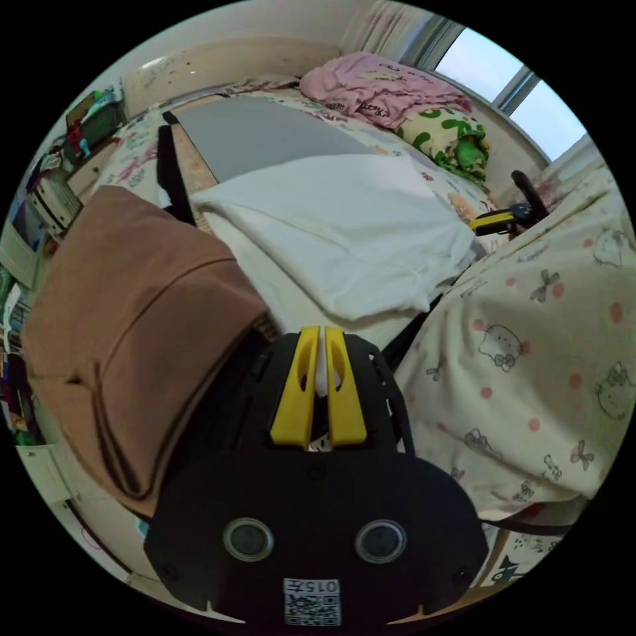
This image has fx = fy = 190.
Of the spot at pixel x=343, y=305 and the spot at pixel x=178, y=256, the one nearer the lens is the spot at pixel x=178, y=256.
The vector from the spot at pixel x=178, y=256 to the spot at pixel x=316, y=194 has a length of 345 mm.
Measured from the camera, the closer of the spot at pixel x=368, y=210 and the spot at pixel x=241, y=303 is the spot at pixel x=241, y=303.
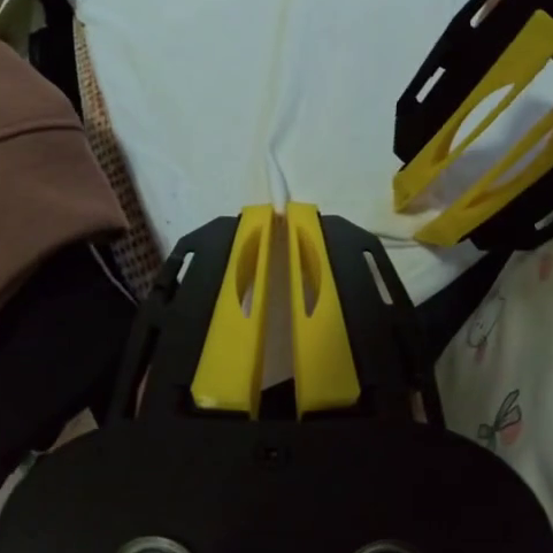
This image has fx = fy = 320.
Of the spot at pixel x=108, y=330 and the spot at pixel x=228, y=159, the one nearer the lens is the spot at pixel x=108, y=330.
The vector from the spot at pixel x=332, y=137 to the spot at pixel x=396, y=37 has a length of 139 mm.
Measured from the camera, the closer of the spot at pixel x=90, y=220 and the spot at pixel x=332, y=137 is the spot at pixel x=90, y=220.
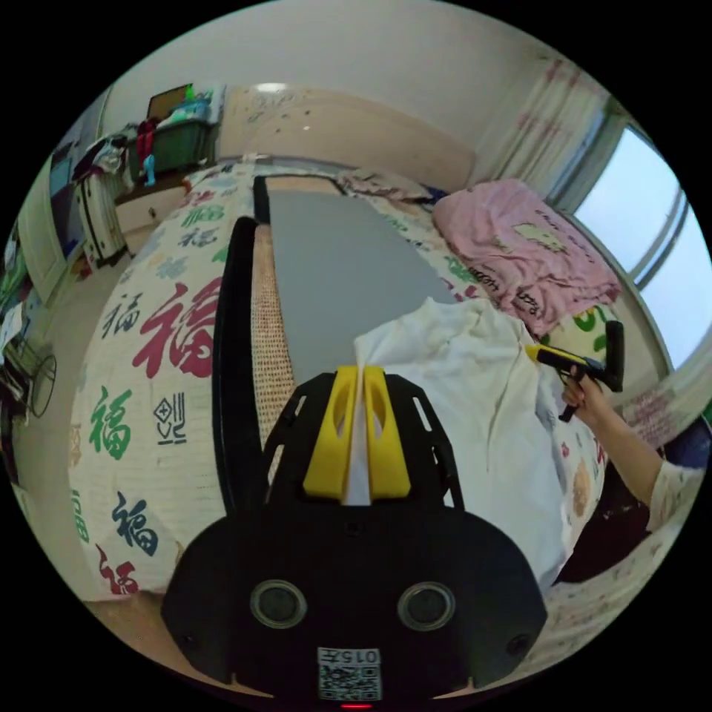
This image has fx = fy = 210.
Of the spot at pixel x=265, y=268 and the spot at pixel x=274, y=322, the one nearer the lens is the spot at pixel x=274, y=322.
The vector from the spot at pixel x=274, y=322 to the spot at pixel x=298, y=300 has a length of 86 mm.
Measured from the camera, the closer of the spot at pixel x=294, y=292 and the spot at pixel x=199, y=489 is the spot at pixel x=199, y=489.
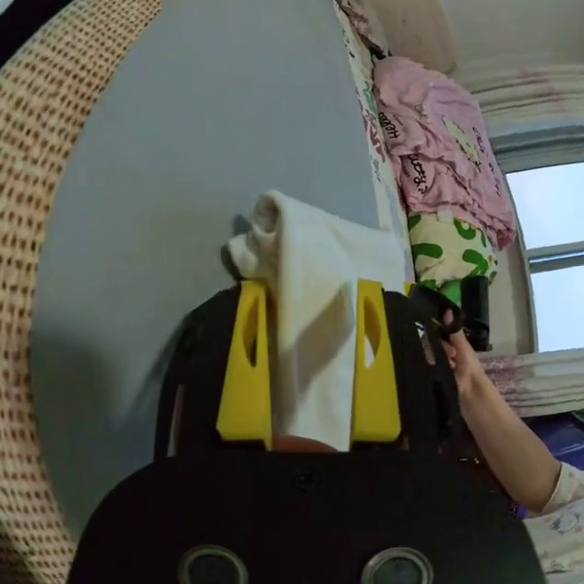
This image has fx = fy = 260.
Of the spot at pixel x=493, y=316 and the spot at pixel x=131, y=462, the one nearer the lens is the spot at pixel x=131, y=462.
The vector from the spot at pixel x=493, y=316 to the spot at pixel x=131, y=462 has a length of 2044 mm.
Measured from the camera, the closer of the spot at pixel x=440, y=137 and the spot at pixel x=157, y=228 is the spot at pixel x=157, y=228.
